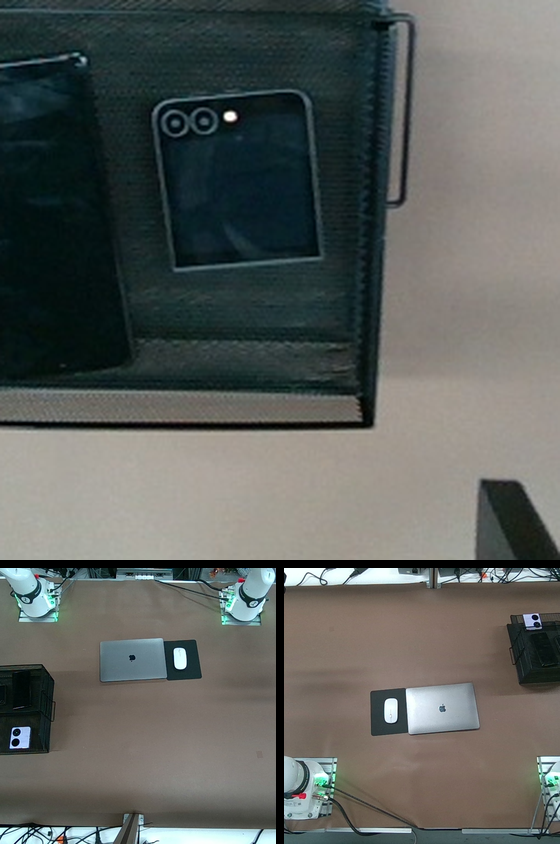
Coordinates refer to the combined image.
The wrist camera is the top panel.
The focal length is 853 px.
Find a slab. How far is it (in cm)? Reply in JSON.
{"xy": [34, 214], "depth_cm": 39.7}
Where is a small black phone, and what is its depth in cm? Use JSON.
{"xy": [236, 181], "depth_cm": 39.1}
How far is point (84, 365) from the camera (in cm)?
42.0
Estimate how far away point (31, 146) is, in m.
0.388
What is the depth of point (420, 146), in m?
0.536
